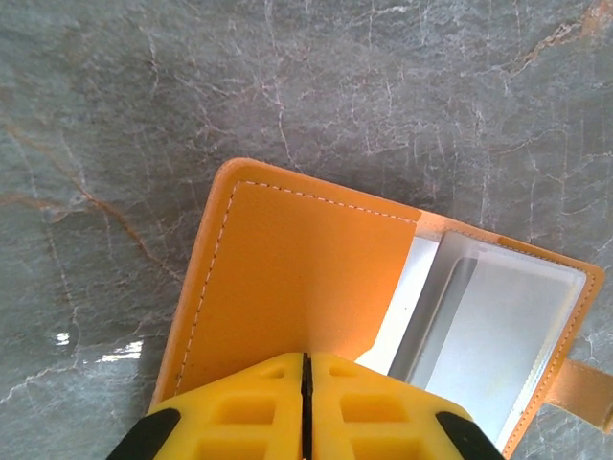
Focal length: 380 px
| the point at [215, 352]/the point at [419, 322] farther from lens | The point at [419, 322]. |
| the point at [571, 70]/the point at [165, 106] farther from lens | The point at [571, 70]. |
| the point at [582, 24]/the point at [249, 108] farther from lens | The point at [582, 24]. |
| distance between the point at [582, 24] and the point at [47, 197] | 155 mm. |
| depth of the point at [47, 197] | 80 mm. |
